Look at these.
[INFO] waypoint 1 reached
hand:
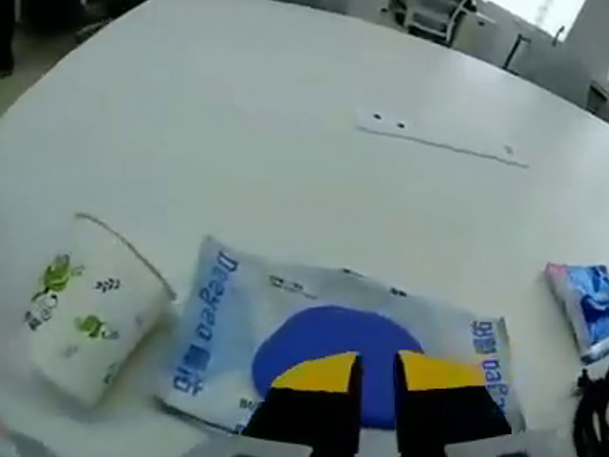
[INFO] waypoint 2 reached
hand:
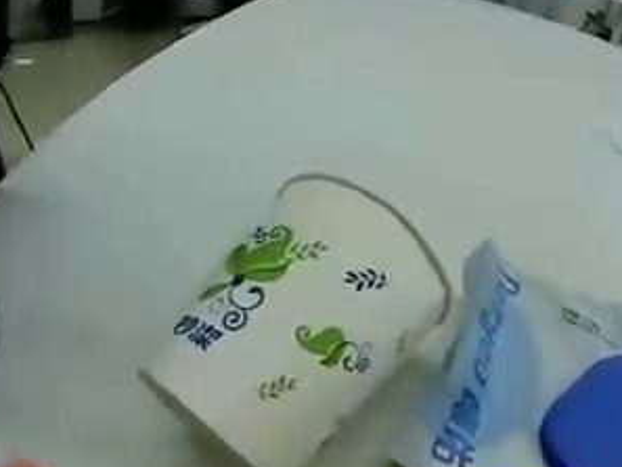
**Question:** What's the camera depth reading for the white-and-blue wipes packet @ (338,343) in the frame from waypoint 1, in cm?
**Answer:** 19.2 cm

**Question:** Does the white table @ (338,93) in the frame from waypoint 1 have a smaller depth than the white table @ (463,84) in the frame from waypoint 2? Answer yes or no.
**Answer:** No

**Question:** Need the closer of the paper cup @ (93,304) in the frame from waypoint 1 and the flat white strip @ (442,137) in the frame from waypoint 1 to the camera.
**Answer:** The paper cup

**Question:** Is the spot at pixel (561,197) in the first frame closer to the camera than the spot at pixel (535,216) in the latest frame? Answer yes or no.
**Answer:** No

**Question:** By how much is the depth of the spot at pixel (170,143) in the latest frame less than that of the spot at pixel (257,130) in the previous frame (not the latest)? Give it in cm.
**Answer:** 6.2 cm

